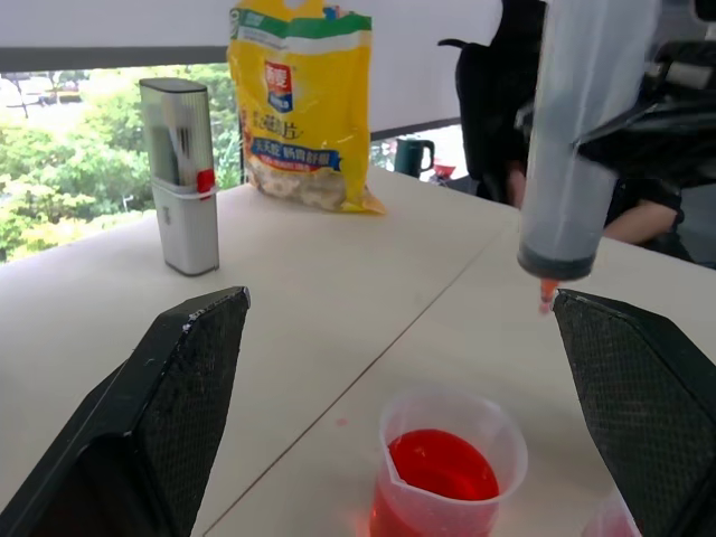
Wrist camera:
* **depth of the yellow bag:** 57.4 cm
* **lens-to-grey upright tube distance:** 43.0 cm
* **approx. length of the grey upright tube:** 19.8 cm
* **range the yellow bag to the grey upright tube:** 21.5 cm
